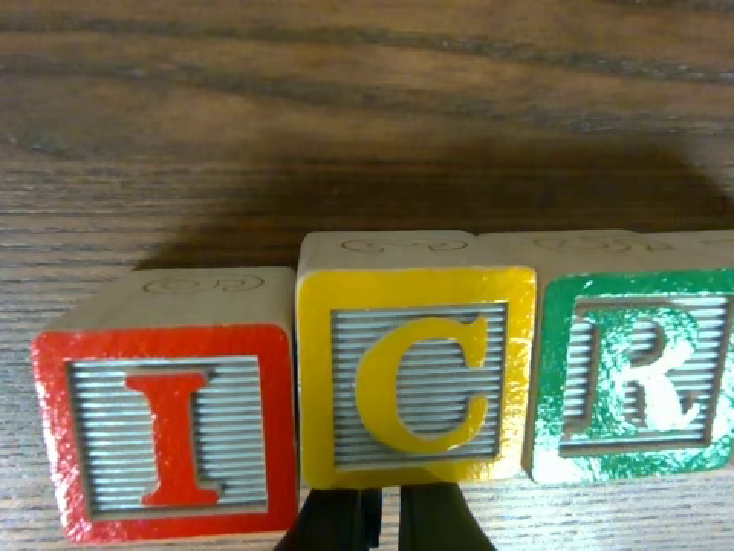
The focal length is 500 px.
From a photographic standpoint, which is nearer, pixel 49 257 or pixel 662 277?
pixel 662 277

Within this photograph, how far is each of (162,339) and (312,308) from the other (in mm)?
19

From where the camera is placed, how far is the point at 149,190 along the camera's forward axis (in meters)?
0.08

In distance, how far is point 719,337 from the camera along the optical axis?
0.07m

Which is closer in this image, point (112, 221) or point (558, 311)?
point (558, 311)

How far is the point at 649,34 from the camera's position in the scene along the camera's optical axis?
86mm

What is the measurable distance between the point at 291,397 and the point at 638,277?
0.155 feet

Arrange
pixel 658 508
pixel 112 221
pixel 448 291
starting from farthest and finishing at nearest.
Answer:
pixel 658 508 > pixel 112 221 > pixel 448 291

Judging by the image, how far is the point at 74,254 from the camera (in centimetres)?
8.6

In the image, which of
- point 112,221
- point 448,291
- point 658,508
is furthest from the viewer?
point 658,508

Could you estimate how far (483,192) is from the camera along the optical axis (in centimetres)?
8.9

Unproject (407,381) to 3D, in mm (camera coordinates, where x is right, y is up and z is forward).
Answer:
(5, -14, 65)

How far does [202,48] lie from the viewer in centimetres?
8.0

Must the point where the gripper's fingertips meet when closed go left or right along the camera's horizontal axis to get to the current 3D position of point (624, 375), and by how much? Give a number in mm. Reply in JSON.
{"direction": "right", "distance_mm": 35}

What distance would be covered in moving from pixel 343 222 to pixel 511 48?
4.1 centimetres

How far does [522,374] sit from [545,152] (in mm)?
43

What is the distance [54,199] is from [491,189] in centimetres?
7.5

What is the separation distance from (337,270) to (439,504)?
36 mm

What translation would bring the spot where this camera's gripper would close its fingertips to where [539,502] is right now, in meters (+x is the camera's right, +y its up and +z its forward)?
(0.037, -0.015, 0.011)

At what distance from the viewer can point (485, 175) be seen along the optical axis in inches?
3.49

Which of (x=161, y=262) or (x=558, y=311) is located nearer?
(x=558, y=311)

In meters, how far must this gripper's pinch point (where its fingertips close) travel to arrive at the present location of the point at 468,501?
0.03

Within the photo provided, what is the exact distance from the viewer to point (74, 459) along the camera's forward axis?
6.4 centimetres

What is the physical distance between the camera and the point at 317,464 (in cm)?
6.6

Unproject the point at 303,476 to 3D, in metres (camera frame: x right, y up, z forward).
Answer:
(-0.009, -0.027, 0.067)

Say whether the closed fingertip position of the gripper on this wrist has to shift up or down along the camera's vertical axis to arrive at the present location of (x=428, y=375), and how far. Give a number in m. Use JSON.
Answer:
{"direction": "up", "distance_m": 0.021}

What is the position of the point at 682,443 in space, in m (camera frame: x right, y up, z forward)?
(0.045, -0.024, 0.070)
